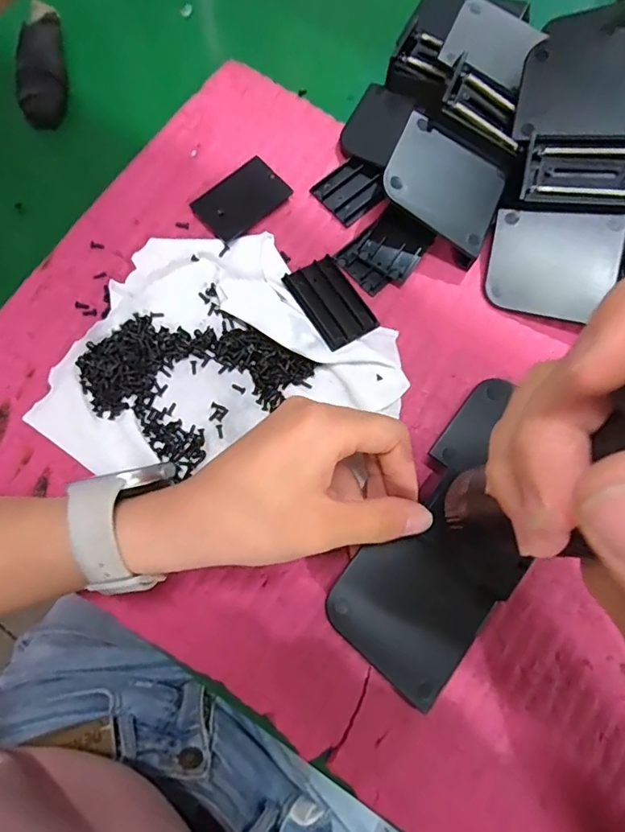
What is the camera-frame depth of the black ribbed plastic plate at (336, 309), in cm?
30.1
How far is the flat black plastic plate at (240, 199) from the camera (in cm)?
31.7
